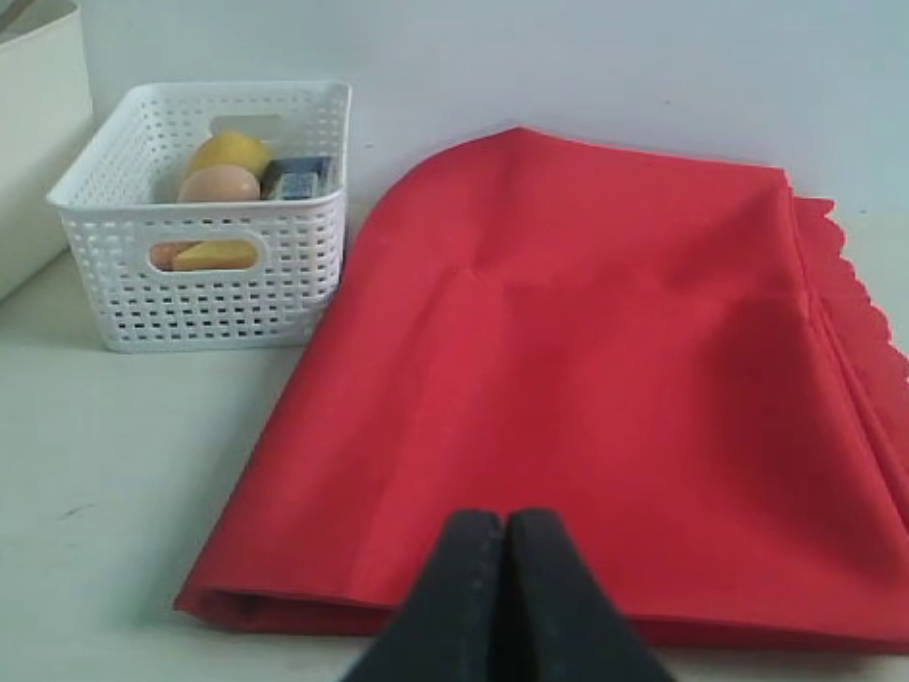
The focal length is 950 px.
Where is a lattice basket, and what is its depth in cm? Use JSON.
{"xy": [305, 126], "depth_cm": 67.2}
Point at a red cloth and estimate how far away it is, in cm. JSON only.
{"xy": [636, 343], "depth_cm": 51.1}
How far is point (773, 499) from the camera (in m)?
0.395
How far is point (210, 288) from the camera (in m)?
0.505
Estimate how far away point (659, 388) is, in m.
0.476
